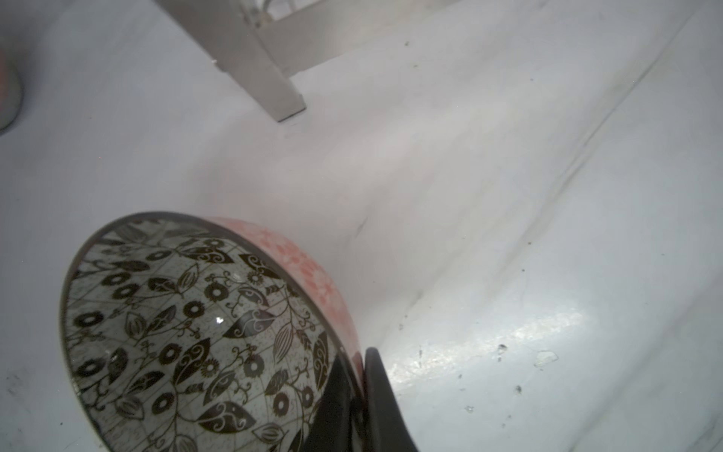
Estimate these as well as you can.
Query: Distance, the point at (154,26) to the bowl at (196,332)? A rough figure will do. Reply in plain English.
Result: About 18 cm, straight-line.
Query: What's the range from the camera to the bowl at (196,332)? A rough figure will do. Reply in plain English.
Result: It's 12 cm away.
Query: What is the depth value of the point at (424,359)? A rough figure will do. Reply in plain English.
Result: Around 15 cm.
Query: How far is the point at (424,359) to the point at (226,35)? A rough figure will do. Reply in plain English.
Result: Roughly 18 cm.
